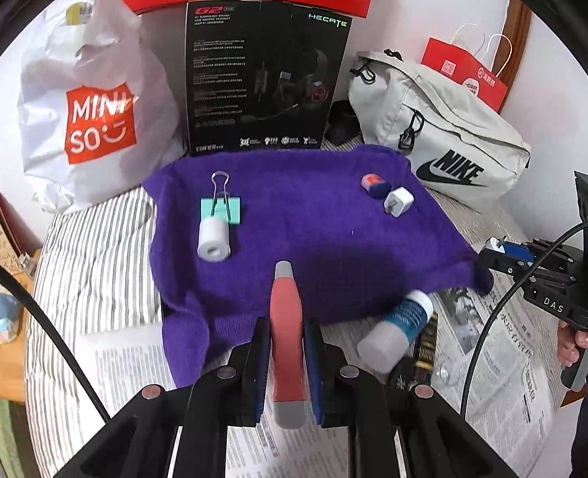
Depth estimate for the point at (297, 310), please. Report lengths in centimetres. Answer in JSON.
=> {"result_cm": 11.9}
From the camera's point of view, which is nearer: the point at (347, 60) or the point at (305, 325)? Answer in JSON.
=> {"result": "point at (305, 325)"}
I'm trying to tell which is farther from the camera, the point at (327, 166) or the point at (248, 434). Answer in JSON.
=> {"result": "point at (327, 166)"}
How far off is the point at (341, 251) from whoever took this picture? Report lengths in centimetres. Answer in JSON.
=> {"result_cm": 25.0}
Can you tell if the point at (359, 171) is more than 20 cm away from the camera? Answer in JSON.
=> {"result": true}
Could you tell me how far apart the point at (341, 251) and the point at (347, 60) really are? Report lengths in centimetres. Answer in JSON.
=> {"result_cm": 37.5}
